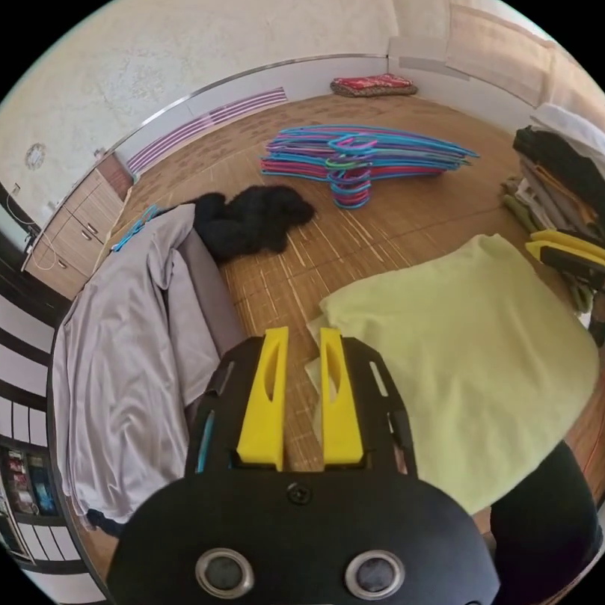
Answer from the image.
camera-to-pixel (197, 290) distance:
31 centimetres
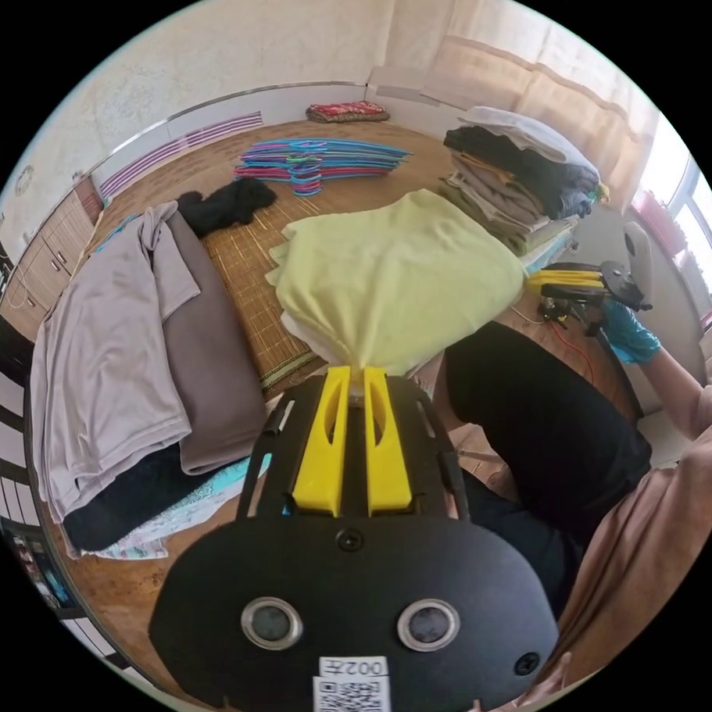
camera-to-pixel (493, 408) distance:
32 centimetres
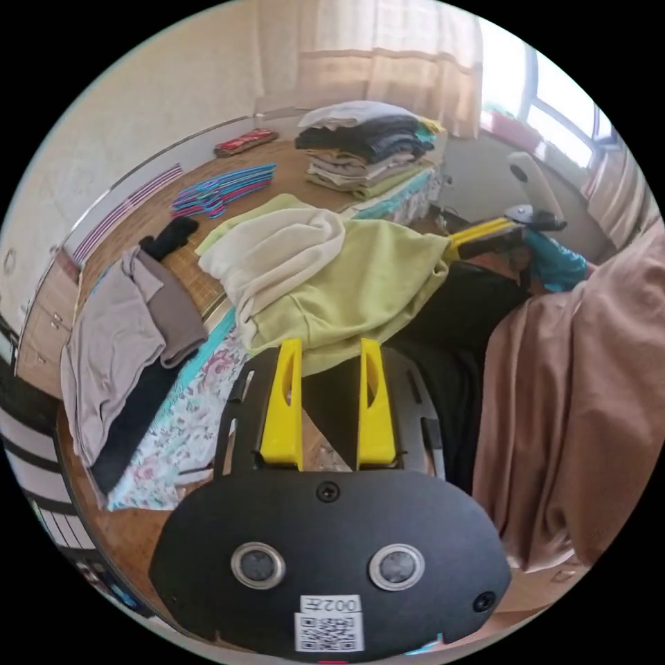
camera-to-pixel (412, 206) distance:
91 centimetres
